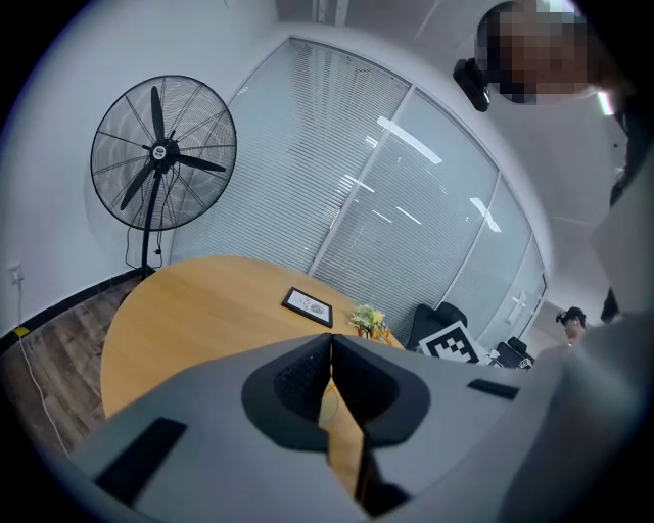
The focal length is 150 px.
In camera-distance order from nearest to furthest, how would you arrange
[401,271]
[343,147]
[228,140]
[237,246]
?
[228,140] → [343,147] → [237,246] → [401,271]

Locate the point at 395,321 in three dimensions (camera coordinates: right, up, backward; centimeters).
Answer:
(54.8, -49.9, -114.7)

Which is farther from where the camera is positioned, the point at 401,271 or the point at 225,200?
the point at 401,271

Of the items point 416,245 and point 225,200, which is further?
point 416,245

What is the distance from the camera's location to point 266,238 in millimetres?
940

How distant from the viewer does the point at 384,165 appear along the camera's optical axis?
34.07 inches

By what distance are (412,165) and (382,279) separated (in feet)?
2.66

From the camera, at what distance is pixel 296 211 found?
0.91m

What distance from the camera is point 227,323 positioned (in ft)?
1.07

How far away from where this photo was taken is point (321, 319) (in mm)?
552

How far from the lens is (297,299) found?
0.60 meters

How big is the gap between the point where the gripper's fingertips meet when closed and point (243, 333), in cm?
33.1

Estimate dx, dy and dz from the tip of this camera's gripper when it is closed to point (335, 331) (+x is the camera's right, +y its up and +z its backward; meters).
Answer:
(0.019, -0.210, -0.427)

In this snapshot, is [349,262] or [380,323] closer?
[380,323]

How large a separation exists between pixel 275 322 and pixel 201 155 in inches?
34.79

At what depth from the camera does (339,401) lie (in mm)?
273

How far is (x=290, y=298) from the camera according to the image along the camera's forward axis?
0.57 m

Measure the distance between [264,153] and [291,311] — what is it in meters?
0.93

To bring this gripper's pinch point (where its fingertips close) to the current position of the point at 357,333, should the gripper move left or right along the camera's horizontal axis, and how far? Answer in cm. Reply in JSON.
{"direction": "right", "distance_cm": 10.9}

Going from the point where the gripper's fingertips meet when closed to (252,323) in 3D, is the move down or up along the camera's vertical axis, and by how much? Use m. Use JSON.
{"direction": "down", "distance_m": 0.118}

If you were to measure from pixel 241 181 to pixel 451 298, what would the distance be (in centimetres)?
185.6

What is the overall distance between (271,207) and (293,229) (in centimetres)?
19.5

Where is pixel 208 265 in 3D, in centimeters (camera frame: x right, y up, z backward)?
(-44.7, -1.9, -49.4)

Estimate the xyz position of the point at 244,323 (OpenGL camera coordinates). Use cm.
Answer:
(-21.9, -16.6, -35.9)

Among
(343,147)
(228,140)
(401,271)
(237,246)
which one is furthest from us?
(401,271)

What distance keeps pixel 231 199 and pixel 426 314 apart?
161.6 cm

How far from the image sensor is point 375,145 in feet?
2.72
